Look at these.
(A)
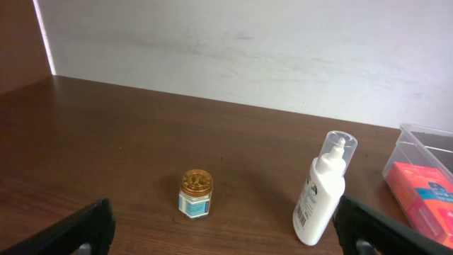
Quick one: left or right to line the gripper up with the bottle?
right
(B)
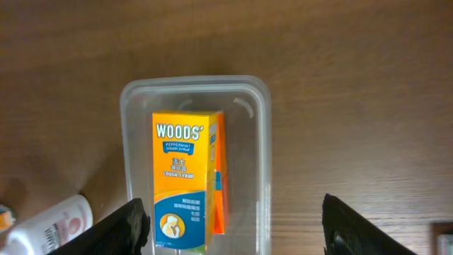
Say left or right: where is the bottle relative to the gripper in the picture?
left
